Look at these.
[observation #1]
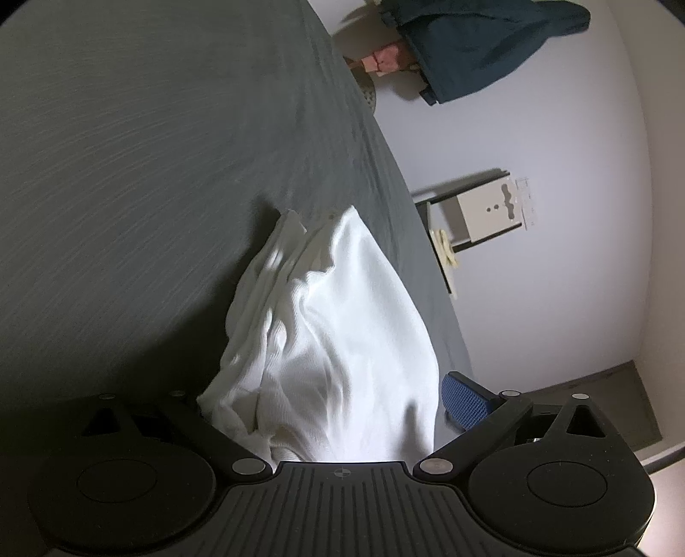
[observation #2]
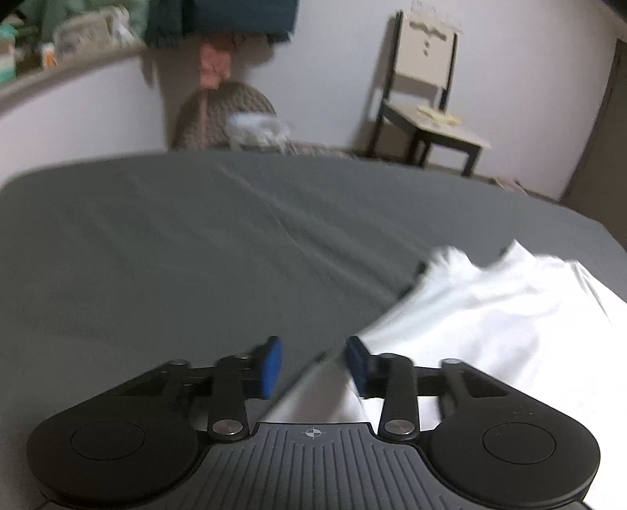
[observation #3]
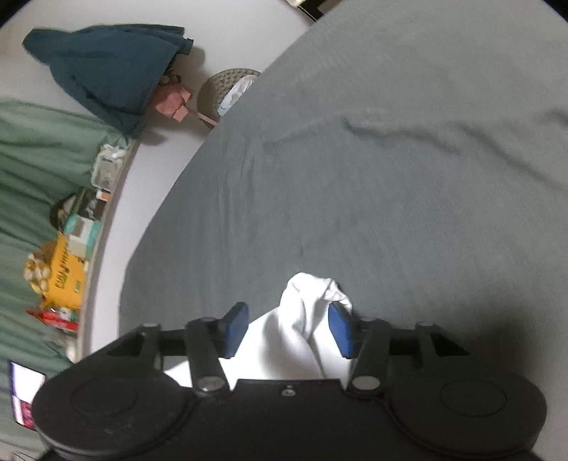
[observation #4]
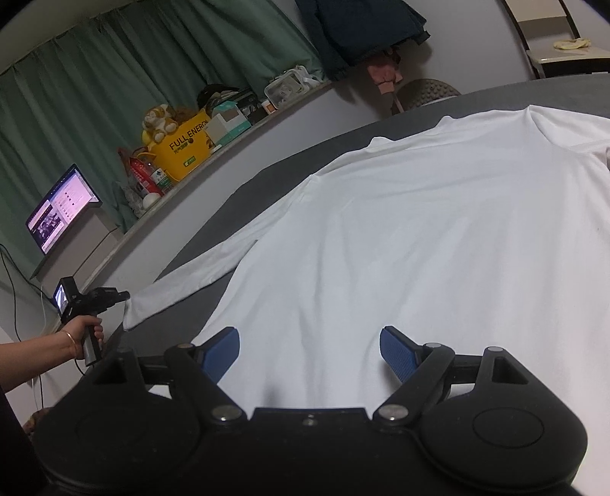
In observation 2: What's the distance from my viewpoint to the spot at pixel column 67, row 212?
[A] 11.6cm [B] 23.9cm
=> B
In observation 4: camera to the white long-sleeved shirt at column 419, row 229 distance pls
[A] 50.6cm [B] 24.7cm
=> B
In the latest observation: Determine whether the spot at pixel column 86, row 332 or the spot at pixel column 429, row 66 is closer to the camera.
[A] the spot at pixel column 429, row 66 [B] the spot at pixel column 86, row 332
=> B
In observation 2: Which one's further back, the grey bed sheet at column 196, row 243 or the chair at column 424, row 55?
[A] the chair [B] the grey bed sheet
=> A
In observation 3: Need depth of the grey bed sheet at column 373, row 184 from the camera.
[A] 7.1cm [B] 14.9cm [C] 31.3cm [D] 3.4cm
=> B
